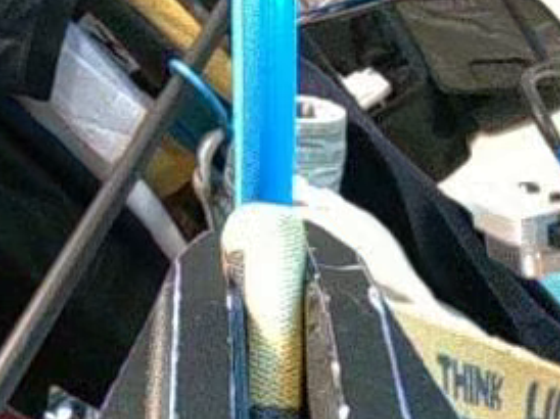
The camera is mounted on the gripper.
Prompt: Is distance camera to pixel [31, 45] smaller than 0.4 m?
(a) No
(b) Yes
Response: a

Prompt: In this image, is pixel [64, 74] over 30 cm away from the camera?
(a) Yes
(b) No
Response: a

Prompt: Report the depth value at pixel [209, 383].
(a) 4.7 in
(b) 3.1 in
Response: b

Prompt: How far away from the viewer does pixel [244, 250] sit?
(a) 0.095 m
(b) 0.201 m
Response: a

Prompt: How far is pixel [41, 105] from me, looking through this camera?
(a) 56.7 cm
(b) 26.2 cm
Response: a

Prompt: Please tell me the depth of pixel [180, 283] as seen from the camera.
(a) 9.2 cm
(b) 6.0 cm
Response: a

